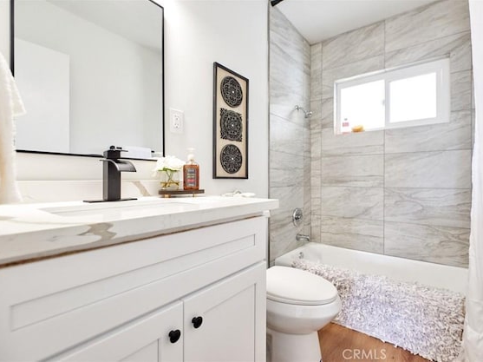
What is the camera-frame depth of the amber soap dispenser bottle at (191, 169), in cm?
119.7
